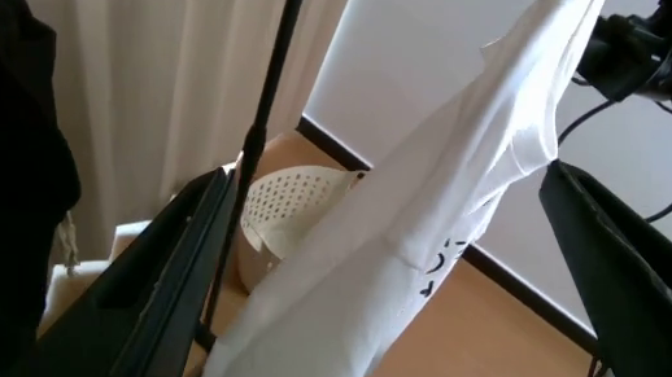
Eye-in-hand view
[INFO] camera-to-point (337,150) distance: 1.7 m.
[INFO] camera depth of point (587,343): 1.5 m.
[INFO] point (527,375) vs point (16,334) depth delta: 1.1 m.
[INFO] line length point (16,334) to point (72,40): 0.6 m.
